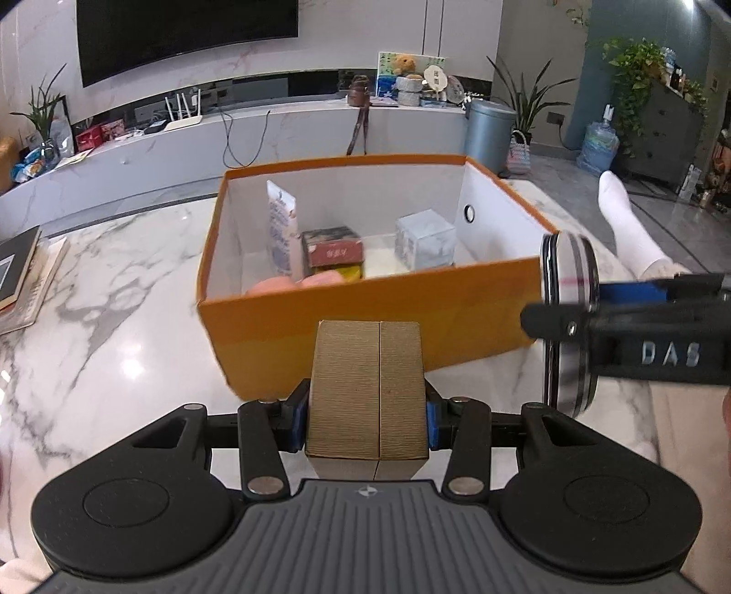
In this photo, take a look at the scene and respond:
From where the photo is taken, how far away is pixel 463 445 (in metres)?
0.076

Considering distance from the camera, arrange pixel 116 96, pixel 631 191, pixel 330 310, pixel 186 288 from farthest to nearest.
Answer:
pixel 631 191 → pixel 116 96 → pixel 186 288 → pixel 330 310

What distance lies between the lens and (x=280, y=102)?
1560mm

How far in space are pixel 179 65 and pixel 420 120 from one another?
1331 millimetres

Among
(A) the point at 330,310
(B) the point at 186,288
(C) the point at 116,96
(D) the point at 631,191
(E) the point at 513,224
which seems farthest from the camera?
(D) the point at 631,191

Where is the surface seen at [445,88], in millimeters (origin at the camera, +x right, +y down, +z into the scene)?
(447, -1231, 1624)

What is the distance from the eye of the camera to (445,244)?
1.095 ft

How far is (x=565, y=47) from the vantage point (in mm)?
1523

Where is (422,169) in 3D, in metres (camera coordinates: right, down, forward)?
(0.068, -0.164, 0.388)

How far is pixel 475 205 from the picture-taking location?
39.8cm

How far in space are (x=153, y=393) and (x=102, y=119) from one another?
2042 mm

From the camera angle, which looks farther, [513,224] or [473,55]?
[473,55]

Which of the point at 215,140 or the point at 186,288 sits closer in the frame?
the point at 186,288

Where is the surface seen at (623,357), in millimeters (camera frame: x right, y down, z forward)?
(84, 17, 87)

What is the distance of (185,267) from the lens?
394 mm

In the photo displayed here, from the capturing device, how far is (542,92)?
5.167 ft

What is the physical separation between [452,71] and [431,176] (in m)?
1.784

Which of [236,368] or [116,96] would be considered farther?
[116,96]

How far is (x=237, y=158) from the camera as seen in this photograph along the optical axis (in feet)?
4.930

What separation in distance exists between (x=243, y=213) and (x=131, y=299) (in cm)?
17.9

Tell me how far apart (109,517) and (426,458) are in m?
0.093

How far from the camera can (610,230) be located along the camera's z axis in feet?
4.613

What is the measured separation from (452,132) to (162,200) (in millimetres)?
1555
